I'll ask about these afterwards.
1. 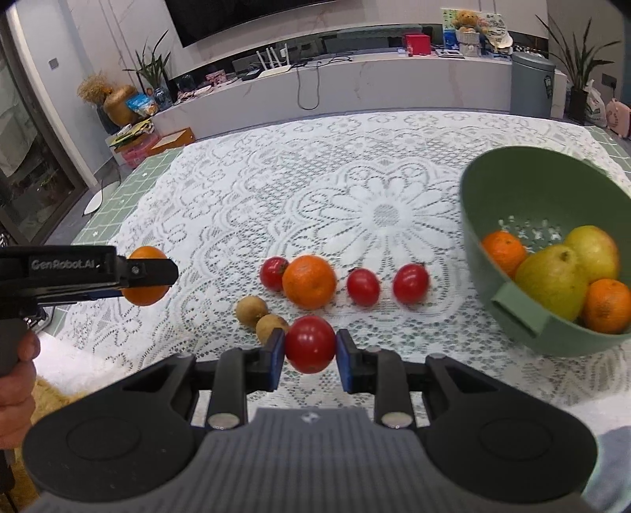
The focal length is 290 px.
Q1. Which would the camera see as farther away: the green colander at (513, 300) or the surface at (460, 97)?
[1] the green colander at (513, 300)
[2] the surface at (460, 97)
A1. 2

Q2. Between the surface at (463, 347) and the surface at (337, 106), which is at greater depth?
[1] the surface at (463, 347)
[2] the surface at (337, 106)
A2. 2

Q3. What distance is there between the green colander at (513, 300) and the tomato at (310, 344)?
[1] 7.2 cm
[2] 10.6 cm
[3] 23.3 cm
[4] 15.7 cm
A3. 2

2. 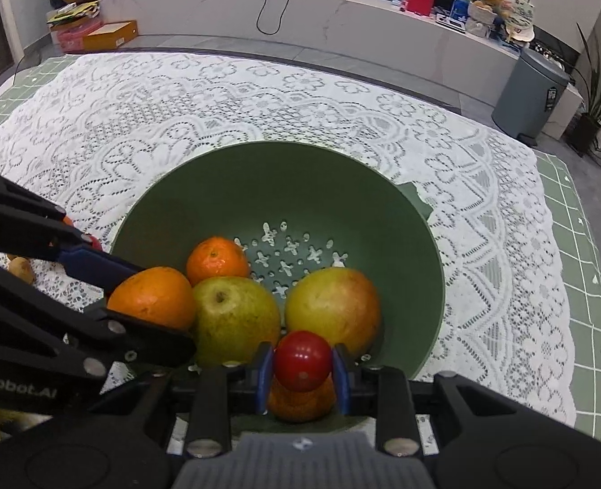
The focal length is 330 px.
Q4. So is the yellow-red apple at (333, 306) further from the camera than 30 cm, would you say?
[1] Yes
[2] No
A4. 2

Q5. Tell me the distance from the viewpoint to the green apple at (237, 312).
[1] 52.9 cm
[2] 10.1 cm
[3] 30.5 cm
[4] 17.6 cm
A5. 4

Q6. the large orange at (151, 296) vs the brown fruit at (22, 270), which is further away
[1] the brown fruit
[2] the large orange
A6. 1

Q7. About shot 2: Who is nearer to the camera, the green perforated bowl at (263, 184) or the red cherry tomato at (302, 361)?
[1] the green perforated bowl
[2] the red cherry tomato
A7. 2

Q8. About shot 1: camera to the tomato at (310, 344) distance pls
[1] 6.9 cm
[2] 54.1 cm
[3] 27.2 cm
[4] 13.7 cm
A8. 4

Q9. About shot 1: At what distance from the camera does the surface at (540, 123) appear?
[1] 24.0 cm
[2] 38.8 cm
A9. 2

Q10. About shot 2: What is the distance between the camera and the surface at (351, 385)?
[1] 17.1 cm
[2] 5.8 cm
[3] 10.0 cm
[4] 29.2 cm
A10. 3

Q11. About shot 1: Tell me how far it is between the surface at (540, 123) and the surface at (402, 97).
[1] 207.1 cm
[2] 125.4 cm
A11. 2

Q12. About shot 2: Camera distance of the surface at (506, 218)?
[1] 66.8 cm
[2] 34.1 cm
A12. 2

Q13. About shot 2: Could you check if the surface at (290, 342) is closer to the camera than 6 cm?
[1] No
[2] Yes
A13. 1

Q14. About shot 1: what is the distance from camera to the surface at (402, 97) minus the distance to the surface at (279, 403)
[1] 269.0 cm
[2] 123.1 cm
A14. 2

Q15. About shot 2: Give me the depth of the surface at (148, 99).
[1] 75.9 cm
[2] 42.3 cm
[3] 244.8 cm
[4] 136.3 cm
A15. 2

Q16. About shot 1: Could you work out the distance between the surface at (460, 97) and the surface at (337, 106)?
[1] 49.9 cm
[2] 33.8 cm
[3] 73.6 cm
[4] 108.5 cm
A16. 3

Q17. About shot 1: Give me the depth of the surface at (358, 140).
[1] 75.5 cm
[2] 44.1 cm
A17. 2

